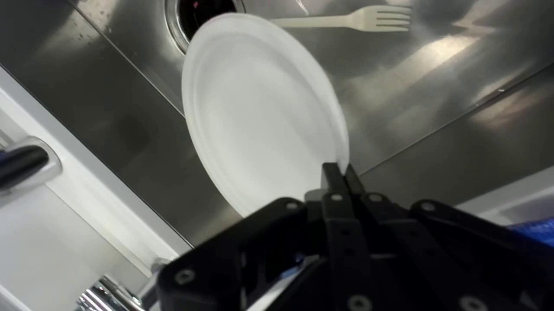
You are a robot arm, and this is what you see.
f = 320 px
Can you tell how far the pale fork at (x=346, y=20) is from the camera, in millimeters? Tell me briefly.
349 millimeters or so.
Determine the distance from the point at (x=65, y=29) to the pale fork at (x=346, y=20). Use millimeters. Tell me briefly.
About 370 millimeters.
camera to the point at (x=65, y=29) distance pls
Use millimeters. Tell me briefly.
Maybe 427 millimeters.
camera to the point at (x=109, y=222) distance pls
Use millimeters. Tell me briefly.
Approximately 392 millimeters.
